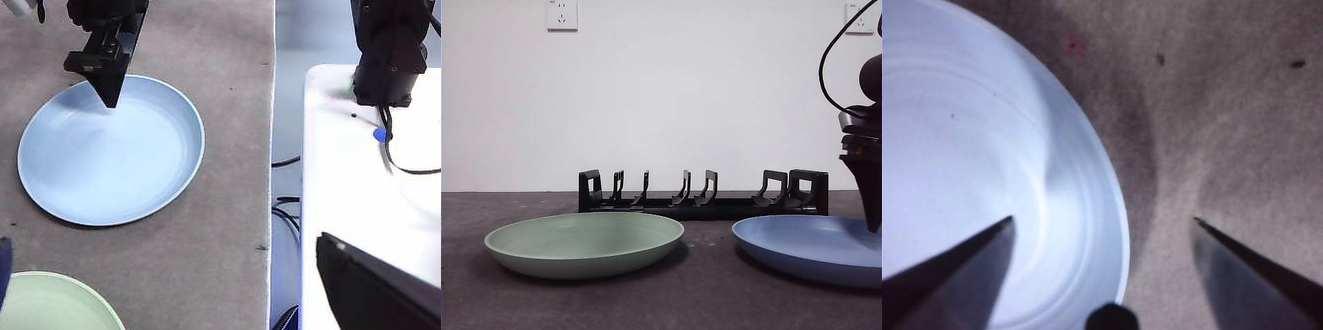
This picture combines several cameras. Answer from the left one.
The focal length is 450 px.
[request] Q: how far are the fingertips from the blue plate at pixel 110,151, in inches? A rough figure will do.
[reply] 15 inches
